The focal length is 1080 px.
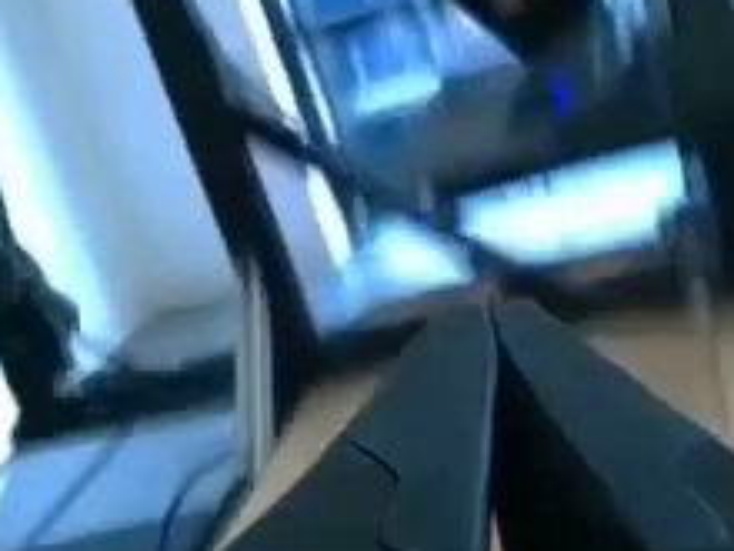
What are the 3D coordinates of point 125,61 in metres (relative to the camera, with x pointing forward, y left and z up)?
(3.211, 0.724, 0.643)

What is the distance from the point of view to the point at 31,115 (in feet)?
10.853

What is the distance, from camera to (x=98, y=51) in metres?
3.211

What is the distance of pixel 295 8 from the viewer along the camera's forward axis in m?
3.515

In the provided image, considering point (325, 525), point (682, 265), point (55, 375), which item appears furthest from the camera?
point (55, 375)

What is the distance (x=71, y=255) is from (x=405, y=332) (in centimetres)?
278.1

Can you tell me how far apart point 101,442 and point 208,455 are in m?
0.137

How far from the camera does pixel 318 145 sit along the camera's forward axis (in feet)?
2.601

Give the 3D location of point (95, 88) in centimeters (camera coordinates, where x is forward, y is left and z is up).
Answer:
(325.5, 82.3, 56.9)

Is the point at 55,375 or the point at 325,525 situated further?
the point at 55,375

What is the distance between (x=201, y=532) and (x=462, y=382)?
649mm

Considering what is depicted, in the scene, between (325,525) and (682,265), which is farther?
(682,265)

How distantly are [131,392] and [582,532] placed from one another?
34.33 inches

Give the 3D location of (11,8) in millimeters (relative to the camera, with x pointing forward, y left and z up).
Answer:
(3197, 1066, 802)

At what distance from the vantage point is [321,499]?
6.7 centimetres

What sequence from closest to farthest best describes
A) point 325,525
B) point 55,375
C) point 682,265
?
1. point 325,525
2. point 682,265
3. point 55,375

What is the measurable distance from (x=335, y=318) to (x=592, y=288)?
0.667 feet

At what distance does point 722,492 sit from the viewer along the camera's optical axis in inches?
2.67

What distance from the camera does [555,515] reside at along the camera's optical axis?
0.078 metres

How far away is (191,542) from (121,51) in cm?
271.2

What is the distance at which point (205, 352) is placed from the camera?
2.980 feet

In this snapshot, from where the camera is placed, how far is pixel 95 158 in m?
3.334
